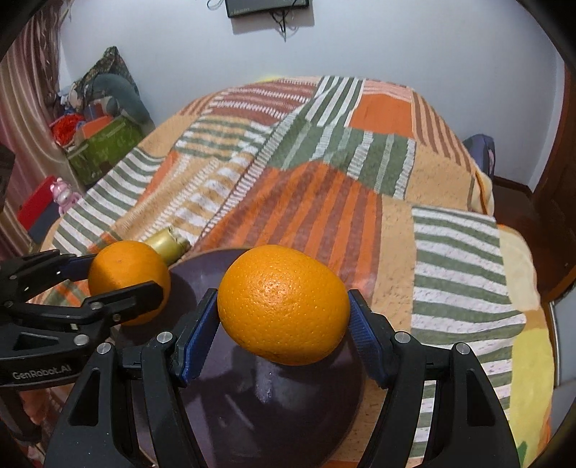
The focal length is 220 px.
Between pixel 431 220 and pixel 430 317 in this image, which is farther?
pixel 431 220

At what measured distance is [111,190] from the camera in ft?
0.949

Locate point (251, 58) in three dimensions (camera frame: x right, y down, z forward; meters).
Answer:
(-0.157, -0.948, 0.881)

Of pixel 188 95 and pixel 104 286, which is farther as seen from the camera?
pixel 188 95

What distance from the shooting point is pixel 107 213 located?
271mm

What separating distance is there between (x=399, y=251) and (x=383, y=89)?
1.436 feet

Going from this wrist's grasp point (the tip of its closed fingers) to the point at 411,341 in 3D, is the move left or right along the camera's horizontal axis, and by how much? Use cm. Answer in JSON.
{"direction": "right", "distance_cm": 4.7}

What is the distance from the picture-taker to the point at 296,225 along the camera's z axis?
0.219 metres

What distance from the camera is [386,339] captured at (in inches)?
2.81

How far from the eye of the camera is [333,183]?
0.833 ft

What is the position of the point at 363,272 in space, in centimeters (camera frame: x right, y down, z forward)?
(6.7, 2.7, 17.1)

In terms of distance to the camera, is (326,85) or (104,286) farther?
(326,85)

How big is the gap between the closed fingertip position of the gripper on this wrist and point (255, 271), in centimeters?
4.1

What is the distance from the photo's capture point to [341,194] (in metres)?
0.247

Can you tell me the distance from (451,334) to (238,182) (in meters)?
0.279

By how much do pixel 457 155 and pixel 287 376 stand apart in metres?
0.412

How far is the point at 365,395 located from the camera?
108 millimetres

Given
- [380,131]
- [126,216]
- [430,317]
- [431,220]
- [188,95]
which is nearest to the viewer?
[430,317]

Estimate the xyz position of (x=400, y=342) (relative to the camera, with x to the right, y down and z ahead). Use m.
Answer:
(0.044, 0.038, 0.067)

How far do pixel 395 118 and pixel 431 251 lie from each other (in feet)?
0.983

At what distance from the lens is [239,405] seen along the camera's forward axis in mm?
116

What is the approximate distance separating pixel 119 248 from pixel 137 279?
1.18 inches

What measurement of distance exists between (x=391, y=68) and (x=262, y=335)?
1280 mm

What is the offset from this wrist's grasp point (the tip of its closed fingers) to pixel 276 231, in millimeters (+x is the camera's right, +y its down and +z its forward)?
(-6, -43, 88)

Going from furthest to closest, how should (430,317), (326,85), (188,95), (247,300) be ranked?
(188,95) > (326,85) > (430,317) > (247,300)

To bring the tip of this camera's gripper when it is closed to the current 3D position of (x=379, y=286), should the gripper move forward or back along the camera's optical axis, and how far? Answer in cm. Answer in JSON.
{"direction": "forward", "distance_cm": 3.2}

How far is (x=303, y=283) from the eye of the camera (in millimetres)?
90
